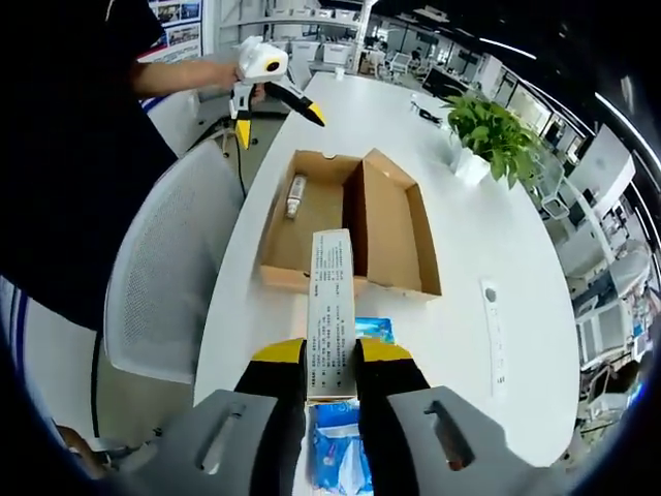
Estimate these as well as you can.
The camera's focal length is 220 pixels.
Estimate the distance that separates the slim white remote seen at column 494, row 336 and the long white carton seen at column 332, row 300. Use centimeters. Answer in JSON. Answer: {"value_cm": 46.6}
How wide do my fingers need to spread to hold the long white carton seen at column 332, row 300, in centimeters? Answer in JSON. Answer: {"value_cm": 2.7}
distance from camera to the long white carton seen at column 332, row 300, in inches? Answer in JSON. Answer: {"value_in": 5.1}
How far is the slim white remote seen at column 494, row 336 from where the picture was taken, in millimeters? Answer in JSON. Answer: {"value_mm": 357}
